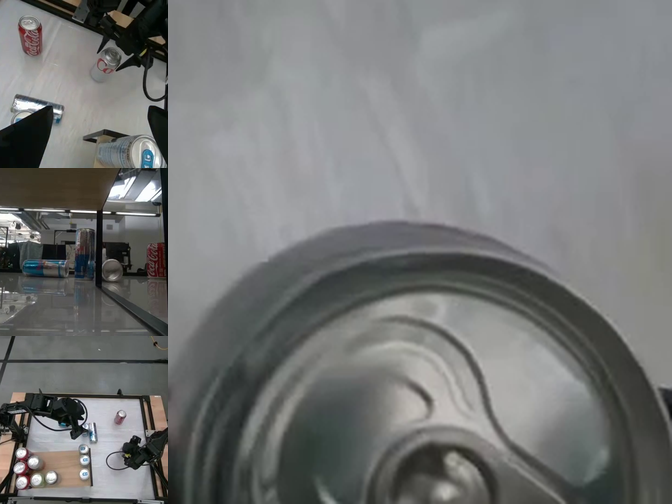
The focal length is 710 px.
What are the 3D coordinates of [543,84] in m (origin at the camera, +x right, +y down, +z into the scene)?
(0.037, -0.051, 0.224)

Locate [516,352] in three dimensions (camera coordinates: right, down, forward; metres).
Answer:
(0.011, 0.012, 0.084)

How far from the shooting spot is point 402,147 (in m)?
0.211

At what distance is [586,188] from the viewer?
22.2 cm

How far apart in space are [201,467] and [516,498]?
36 mm

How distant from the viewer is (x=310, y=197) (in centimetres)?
20.2

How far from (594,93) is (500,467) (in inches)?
6.71

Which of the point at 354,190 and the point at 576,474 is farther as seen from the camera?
the point at 354,190

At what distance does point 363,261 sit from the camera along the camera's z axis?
80 mm

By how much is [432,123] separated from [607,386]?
140mm

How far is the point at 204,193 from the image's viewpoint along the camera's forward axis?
19.5 centimetres

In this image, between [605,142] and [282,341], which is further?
[605,142]

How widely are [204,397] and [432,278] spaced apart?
0.030 meters

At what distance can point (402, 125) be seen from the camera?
0.212 meters

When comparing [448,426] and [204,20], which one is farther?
[204,20]

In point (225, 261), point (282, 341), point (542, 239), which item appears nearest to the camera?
point (282, 341)

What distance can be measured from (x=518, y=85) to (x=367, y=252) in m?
0.154

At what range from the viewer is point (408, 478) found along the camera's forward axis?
0.258 feet

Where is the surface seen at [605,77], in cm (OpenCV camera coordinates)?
(5.6, -5.3, 23.0)

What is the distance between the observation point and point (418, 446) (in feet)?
0.259

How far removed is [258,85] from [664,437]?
15.5 centimetres

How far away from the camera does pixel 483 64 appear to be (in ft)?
0.724

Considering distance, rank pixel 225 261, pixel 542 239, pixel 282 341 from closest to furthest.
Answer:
pixel 282 341
pixel 225 261
pixel 542 239
